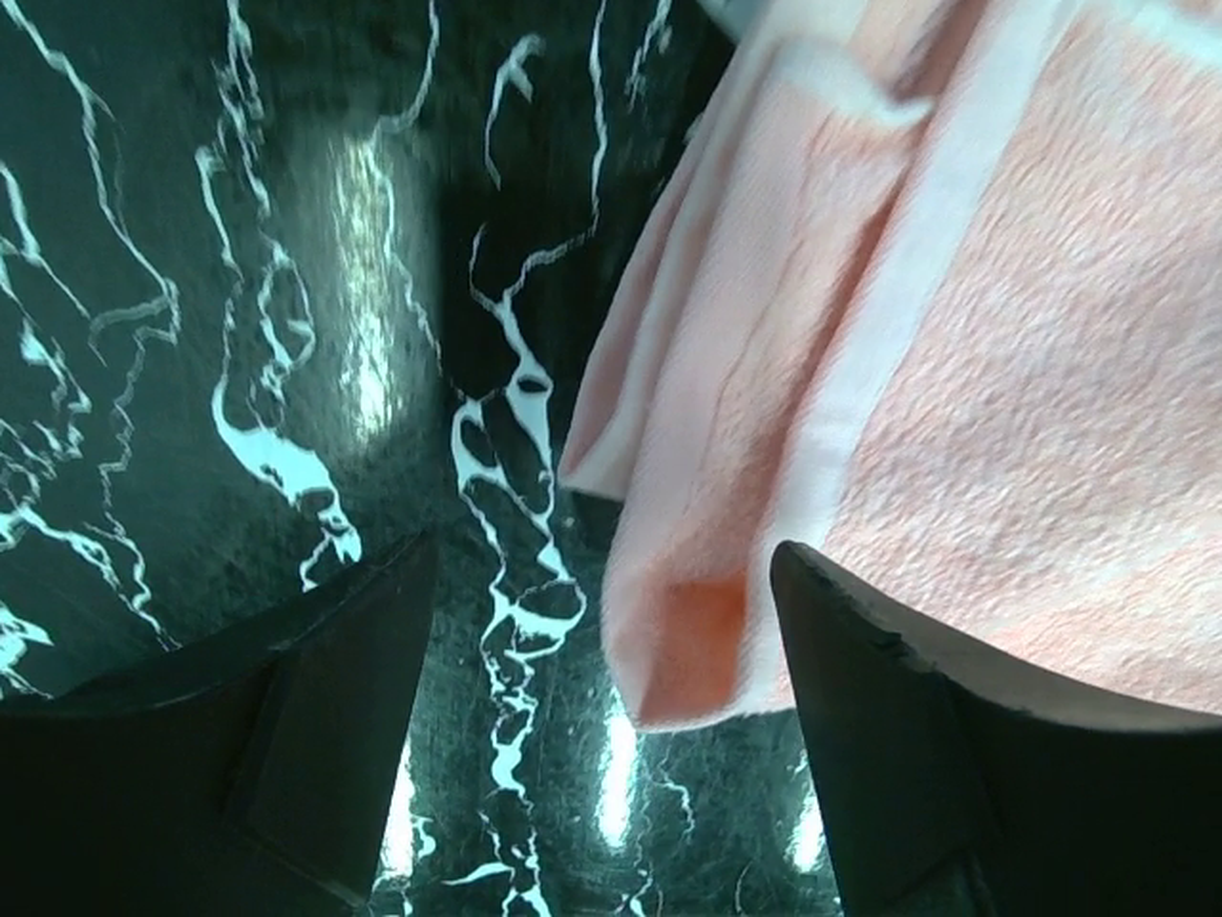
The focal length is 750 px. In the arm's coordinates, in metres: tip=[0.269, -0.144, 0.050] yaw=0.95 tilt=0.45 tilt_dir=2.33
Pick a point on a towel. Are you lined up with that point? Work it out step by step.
Towel: at (923, 352)
Where the gripper would land: (592, 480)
Error right in the picture ≈ 0.070 m
Error up in the picture ≈ 0.036 m
Picture right, in the arm's axes = (cos(yaw), sin(yaw)) = (cos(0.95), sin(0.95)) = (0.582, 0.813)
Picture up, in the arm's axes = (-sin(yaw), cos(yaw)) = (-0.813, 0.582)
Move = error right × picture right + error up × picture up = 0.070 × (0.582, 0.813) + 0.036 × (-0.813, 0.582) = (0.011, 0.078) m
Goal = tip + move = (0.269, -0.144) + (0.011, 0.078) = (0.280, -0.066) m
Distance to move = √(0.011² + 0.078²) = 0.079 m
Lined up (within 0.02 m)? 0.079 ≥ 0.02, so no
